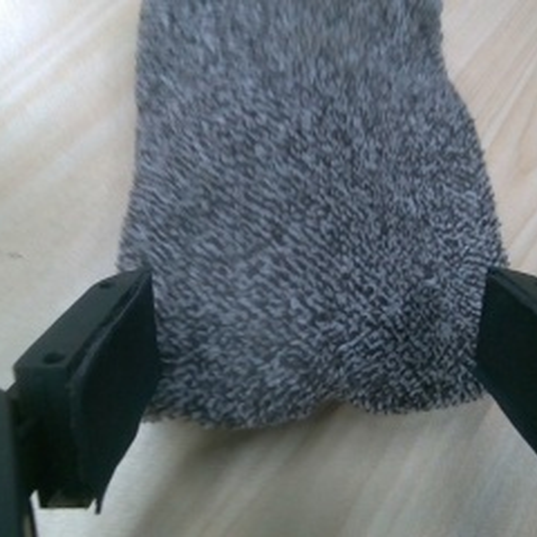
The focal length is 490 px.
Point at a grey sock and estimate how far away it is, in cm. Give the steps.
Pixel: (305, 189)
Endpoints: (128, 213), (495, 213)
Size in the image = 495 - 128 = 367 px
Real size ≈ 9.6 cm
Distance = focal length * real size / size in the image = 490 * 9.6 / 367 = 12.8 cm
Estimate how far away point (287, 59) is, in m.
0.147
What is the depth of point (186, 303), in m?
0.105
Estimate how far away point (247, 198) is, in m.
0.120
